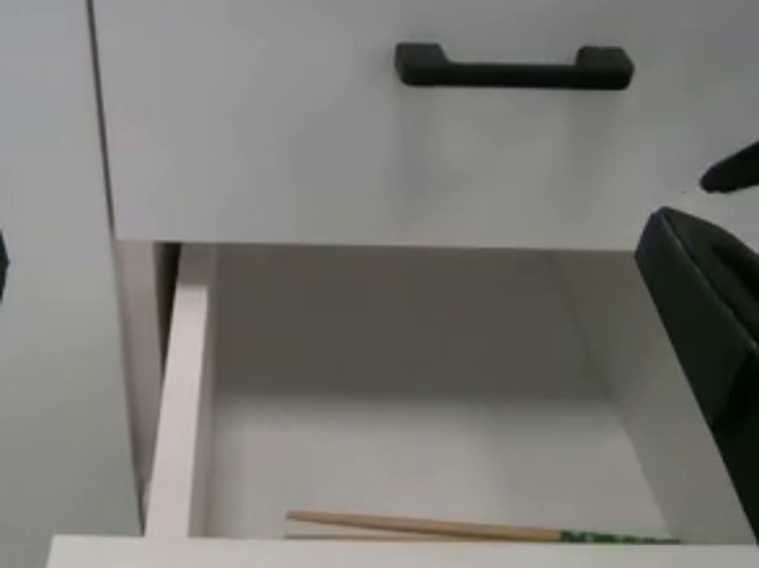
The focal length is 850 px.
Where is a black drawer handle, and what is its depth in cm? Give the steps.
Position in the image: (597, 71)
Edges: (395, 64), (630, 68)
Apparent size = √((630 − 395)² + (68 − 64)²) = 235 px
Real size ≈ 10.1 cm
Depth = focal length × real size / apparent size = 850 × 10.1 / 235 = 36.5 cm
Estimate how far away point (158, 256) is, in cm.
45.4
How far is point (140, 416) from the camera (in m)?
0.510
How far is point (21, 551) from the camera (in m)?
0.579
